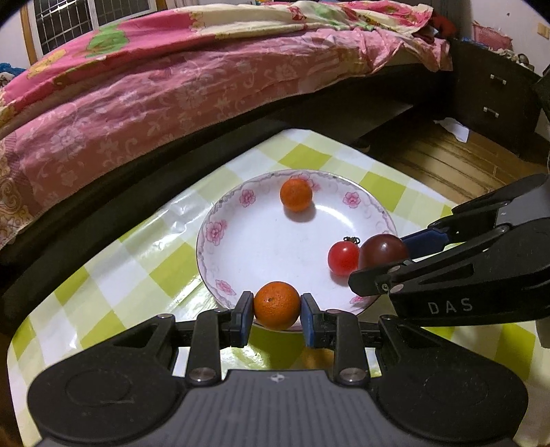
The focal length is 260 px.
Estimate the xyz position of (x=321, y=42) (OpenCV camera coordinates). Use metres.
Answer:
(0.083, -0.368, 0.373)

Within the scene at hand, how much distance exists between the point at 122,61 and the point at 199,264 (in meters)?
0.276

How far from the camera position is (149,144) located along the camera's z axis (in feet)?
0.884

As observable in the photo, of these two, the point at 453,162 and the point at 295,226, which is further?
the point at 453,162

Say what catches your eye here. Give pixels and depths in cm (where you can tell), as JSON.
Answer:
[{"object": "white floral plate", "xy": [220, 240], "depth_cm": 25.3}, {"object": "red cherry tomato", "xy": [343, 258], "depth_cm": 21.4}, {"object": "plum", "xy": [383, 250], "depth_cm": 16.0}, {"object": "dark cabinet", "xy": [492, 96]}, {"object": "orange mandarin", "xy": [277, 304], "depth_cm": 14.0}, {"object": "pink quilt", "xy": [172, 85], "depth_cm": 25.9}]

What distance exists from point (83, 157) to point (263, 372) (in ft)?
0.968

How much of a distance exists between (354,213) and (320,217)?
0.038 meters

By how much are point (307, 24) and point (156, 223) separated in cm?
47.2

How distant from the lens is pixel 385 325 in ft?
0.292

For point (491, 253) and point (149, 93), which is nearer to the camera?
point (491, 253)

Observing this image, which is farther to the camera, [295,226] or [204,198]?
[204,198]

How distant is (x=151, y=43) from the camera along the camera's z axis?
0.245m

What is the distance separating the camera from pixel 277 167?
345 millimetres

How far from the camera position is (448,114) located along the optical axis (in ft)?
3.554

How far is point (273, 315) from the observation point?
0.455 ft

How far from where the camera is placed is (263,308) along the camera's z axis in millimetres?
141

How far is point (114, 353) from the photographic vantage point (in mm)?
61

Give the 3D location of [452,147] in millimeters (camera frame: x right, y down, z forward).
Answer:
(778, -405, 890)
